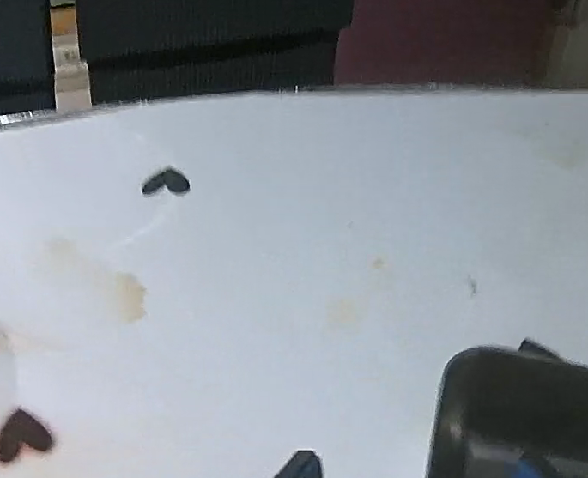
Give me the depth of the white table at pixel [336, 250]. In inches, please. -> That's 13.2 inches.
is the camera less than 8.7 inches away from the surface at [578, 281]
Answer yes or no. -> No.
What's the distance from my viewpoint to the surface at [89, 327]? In inches, please. -> That's 11.5 inches.
Distance of the surface at [217, 55] relative to the white table at pixel [336, 250]? In inches, please. -> I get 24.5 inches.
